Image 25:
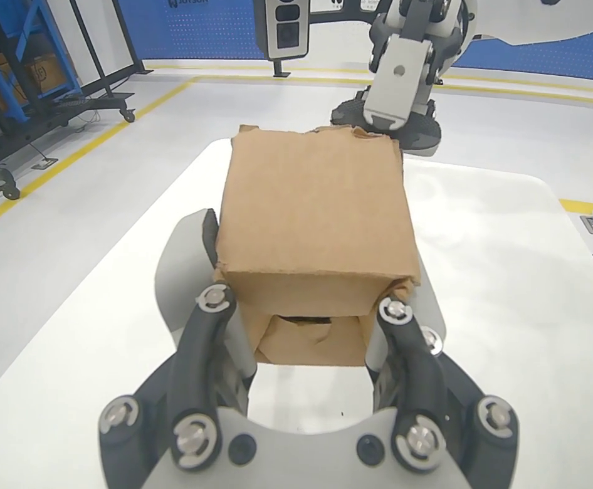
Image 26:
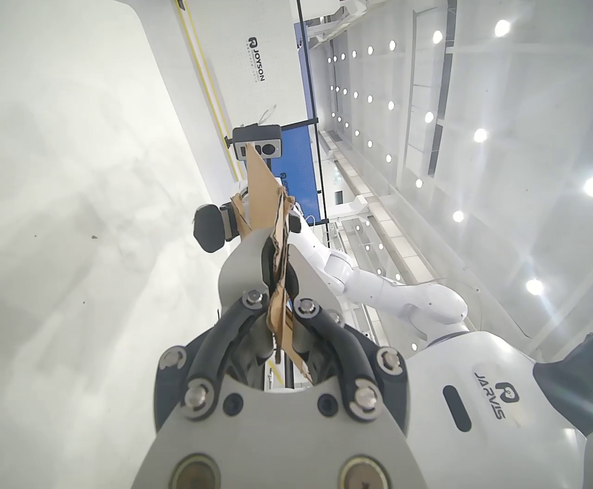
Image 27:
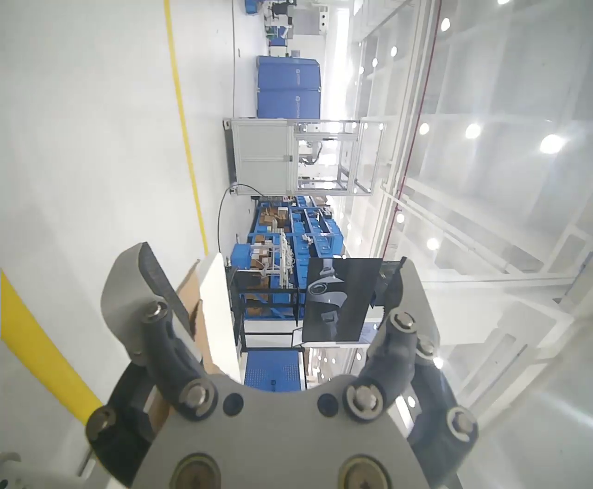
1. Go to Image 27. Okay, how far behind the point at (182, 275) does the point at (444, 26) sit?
2.48 meters
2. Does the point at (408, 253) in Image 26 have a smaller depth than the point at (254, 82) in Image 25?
no
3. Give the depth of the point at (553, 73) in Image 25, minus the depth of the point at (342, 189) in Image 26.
-4.92 meters
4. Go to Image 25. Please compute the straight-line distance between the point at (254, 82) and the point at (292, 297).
2.93 meters
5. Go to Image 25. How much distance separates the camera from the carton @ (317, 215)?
0.10 meters
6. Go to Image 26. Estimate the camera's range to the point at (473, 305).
4.41 meters
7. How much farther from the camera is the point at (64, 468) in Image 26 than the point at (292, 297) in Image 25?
0.04 meters
